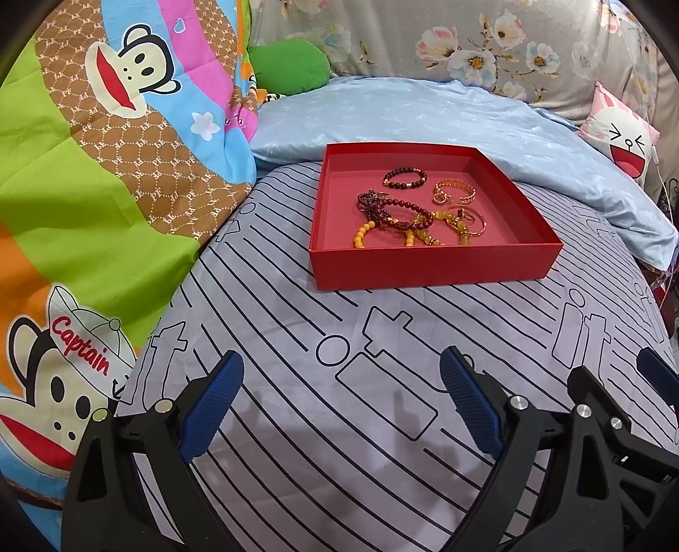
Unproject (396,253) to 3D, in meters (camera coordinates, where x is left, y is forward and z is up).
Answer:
(-0.042, 0.192, 0.017)

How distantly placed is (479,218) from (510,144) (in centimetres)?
28.0

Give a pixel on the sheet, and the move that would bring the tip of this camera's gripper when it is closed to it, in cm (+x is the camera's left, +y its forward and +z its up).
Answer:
(297, 424), offset (2.8, 2.5, -6.6)

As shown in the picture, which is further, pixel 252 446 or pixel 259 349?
pixel 259 349

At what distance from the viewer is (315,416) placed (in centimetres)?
15.9

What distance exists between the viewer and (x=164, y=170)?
270 mm

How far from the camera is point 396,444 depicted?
142 millimetres

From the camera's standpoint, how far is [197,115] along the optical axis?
12.79 inches

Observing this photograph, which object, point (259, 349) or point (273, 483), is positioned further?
point (259, 349)

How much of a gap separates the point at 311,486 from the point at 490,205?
367 millimetres

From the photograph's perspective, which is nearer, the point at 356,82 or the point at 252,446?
the point at 252,446

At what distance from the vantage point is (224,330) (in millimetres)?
207

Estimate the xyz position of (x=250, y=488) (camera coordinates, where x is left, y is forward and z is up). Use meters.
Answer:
(0.059, 0.123, -0.141)

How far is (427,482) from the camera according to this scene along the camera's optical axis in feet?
0.40

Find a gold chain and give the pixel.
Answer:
(456, 191)

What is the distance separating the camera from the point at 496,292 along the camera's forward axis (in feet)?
0.69

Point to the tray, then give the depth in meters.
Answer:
(433, 267), 0.204 meters

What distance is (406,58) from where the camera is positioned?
765mm

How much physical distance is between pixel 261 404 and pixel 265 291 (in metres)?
0.10

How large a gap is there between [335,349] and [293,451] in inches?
3.28
